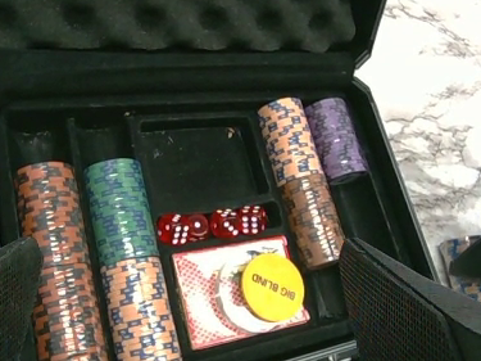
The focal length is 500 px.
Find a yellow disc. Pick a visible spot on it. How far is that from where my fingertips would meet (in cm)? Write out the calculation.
Where the fingertips would meet: pixel (189, 248), depth: about 14.9 cm
Yellow disc: pixel (272, 278), depth: about 35.2 cm
Ahead = object depth - fingertip depth = 35.2 - 14.9 = 20.3 cm
Right of the fingertips: about 4.9 cm
Down from the fingertips: about 4.6 cm
Total distance = sqrt(ahead^2 + right^2 + down^2) = sqrt(20.3^2 + 4.9^2 + 4.6^2) = 21.4 cm
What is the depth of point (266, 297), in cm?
34.4
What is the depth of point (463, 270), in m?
0.430
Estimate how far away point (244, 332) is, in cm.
34.1
